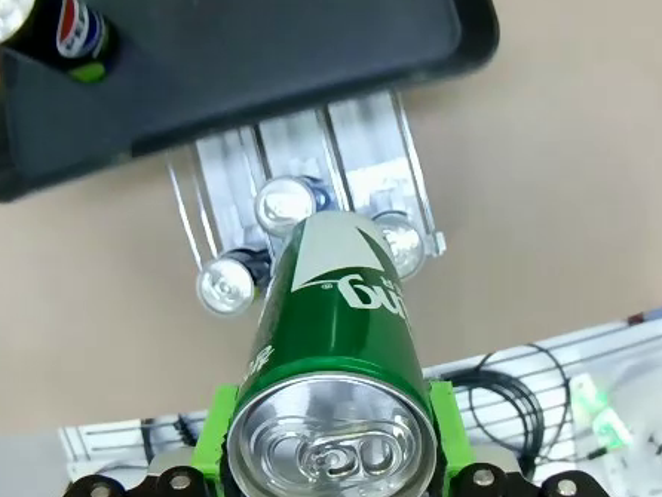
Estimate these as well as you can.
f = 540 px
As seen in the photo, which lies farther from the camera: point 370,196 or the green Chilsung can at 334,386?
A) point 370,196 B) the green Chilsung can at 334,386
A)
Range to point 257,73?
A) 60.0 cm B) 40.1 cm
B)
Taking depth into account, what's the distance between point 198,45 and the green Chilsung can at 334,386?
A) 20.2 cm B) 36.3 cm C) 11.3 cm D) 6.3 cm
B)
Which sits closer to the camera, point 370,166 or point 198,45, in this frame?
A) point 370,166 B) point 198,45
B)
